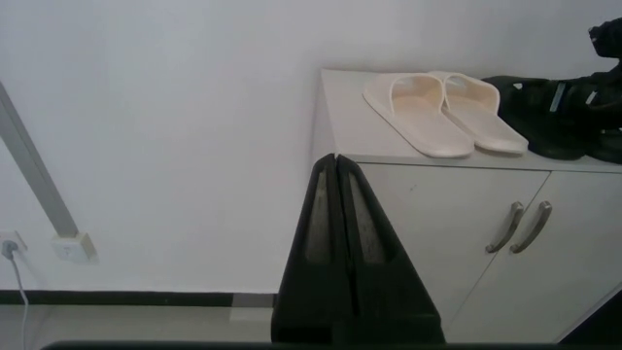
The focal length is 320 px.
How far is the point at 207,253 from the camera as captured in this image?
27.08 inches

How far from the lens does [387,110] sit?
13.02 inches

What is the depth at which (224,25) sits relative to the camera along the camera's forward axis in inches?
17.40

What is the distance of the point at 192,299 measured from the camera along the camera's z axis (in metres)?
0.765

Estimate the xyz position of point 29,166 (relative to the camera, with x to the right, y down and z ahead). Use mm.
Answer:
(-474, -18, 528)

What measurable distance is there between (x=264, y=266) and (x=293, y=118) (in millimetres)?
374

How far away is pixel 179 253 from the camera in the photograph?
68.2 cm

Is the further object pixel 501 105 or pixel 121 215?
pixel 121 215

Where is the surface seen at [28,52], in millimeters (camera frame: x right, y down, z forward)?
(-397, -177, 442)

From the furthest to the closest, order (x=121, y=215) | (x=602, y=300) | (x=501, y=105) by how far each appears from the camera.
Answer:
1. (x=121, y=215)
2. (x=602, y=300)
3. (x=501, y=105)

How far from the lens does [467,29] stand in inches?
18.69

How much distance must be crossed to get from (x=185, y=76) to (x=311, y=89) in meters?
0.193

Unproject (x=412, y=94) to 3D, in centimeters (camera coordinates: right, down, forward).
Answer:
(11.8, -9.4, 35.6)

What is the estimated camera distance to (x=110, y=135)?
1.695ft

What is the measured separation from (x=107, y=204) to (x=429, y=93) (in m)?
0.593

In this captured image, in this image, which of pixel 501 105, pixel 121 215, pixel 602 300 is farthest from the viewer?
pixel 121 215

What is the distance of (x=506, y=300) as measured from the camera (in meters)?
0.457

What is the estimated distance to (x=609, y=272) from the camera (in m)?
0.434

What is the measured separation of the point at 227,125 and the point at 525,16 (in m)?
0.494

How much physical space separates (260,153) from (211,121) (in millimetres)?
98

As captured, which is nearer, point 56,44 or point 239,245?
point 56,44

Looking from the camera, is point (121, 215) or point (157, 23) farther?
point (121, 215)

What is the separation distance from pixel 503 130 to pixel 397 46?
230 millimetres
